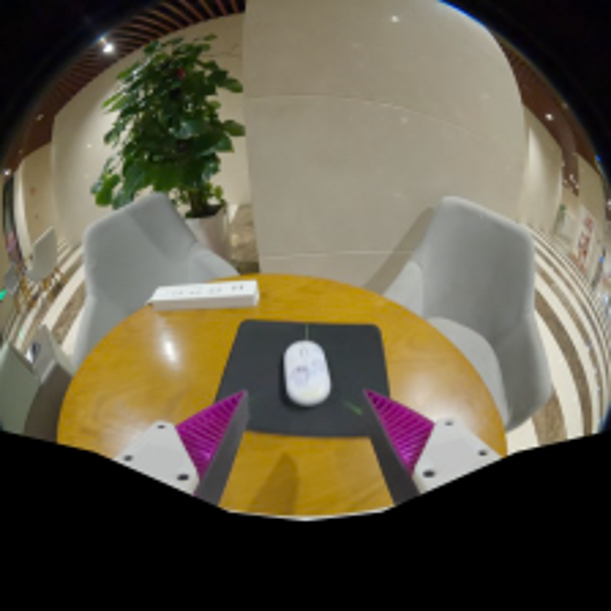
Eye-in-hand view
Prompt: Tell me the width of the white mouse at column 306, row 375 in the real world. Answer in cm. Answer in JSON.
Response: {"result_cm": 5.5}

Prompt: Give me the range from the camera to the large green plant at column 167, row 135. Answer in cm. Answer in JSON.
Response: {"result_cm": 83.7}

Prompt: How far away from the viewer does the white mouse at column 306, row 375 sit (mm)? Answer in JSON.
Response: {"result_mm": 306}

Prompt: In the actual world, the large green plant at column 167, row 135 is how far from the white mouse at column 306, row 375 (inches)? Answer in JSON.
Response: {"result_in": 52.6}

